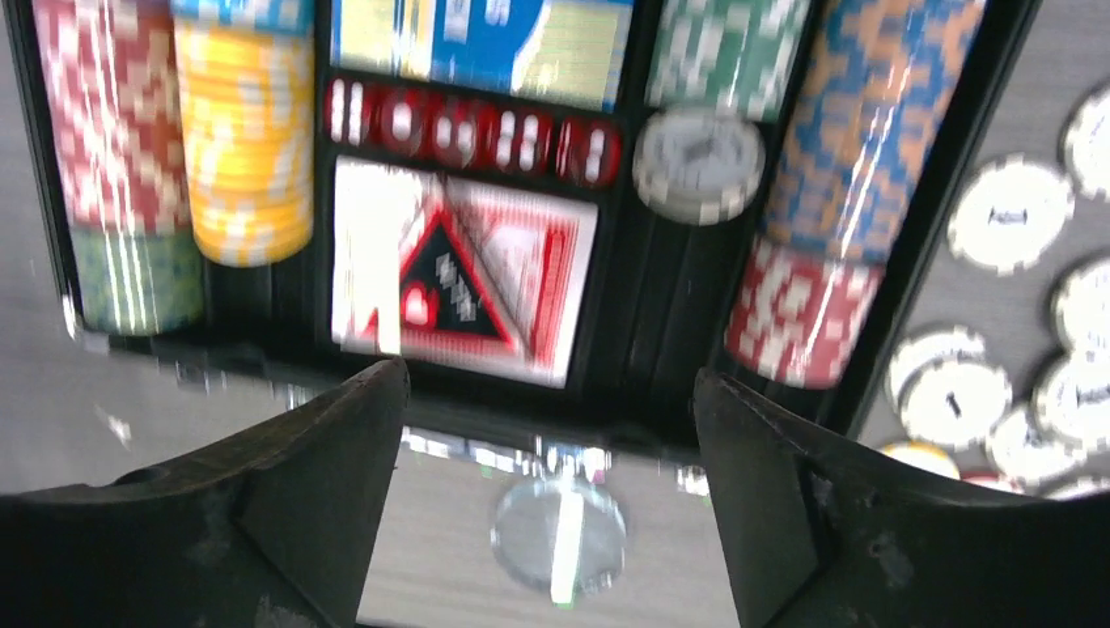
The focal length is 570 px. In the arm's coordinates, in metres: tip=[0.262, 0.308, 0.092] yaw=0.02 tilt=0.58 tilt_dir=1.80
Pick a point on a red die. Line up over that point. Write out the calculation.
Red die: at (588, 157)
Spot straight below the gripper: (569, 316)
Offset right in the picture ~ 0.006 m
Offset up in the picture ~ 0.054 m
Picture right, in the arm's axes = (cos(yaw), sin(yaw)) = (cos(0.02), sin(0.02)) = (1.000, 0.020)
Picture up, in the arm's axes = (-sin(yaw), cos(yaw)) = (-0.020, 1.000)
Move = offset right * picture right + offset up * picture up = 0.006 * (1.000, 0.020) + 0.054 * (-0.020, 1.000) = (0.005, 0.054) m
Goal = tip + move = (0.262, 0.308) + (0.005, 0.054) = (0.267, 0.362) m
Length of the move = sqrt(0.005**2 + 0.054**2) = 0.054 m
Lined up before moving (within 0.02 m)? 0.054 >= 0.02, so no
